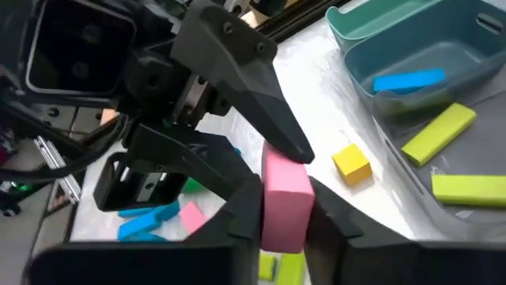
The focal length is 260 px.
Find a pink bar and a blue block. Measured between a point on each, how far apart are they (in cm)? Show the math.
Pink bar: pixel (288, 196), depth ≈ 8.2 cm
Blue block: pixel (403, 83), depth ≈ 31.7 cm
Offset across the image ≈ 19.8 cm
Depth offset = 31.7 - 8.2 = 23.5 cm
Total distance = √(offset across the image² + depth offset²) = √(19.8² + 23.5²) = 30.7 cm
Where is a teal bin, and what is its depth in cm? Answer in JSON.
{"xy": [353, 24], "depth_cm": 42.0}
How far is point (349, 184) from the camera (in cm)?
29.4
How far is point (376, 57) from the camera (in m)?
0.347
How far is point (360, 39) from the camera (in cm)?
33.4
